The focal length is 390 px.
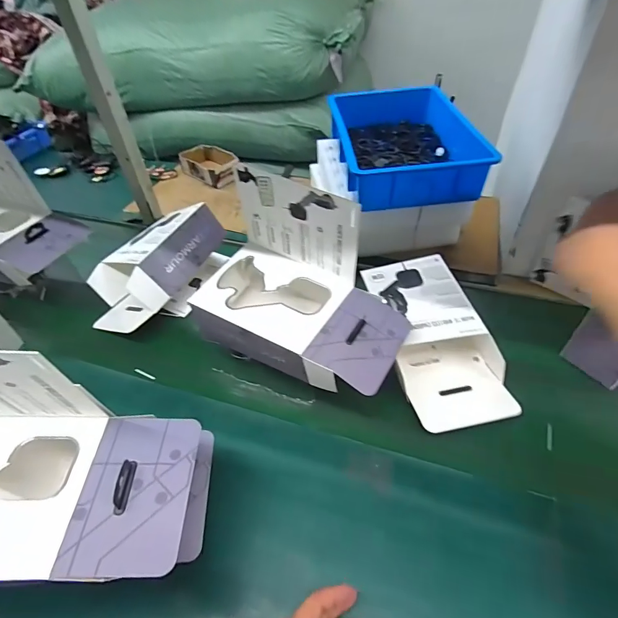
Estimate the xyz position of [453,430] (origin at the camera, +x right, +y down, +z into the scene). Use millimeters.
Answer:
(207, 173, 555)

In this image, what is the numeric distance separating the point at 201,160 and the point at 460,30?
1.83 meters

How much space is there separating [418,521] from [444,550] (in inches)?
1.68

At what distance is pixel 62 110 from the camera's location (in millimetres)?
2209

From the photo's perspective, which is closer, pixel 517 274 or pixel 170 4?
pixel 517 274

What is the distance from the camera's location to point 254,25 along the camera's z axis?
5.045ft

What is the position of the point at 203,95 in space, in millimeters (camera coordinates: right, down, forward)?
(-480, -973, 1765)

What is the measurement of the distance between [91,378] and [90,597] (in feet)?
0.93

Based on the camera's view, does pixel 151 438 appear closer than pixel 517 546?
Yes

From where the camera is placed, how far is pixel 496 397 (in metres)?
0.58

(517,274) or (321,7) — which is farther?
(321,7)

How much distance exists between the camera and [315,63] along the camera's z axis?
157.1 centimetres

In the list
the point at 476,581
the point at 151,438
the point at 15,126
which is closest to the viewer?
the point at 151,438

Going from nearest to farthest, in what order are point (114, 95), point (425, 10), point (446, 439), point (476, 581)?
point (476, 581) < point (446, 439) < point (114, 95) < point (425, 10)

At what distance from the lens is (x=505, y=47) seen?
82.00 inches

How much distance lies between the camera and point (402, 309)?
63.4 centimetres

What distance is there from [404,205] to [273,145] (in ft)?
4.14

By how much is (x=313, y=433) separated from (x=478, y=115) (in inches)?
95.46

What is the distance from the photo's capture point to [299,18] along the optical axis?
1452mm

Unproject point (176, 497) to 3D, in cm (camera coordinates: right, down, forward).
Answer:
(-12.8, 18.3, 37.6)

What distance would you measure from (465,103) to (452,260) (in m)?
1.99

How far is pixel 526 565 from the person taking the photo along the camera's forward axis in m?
0.46

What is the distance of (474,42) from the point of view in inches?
84.62
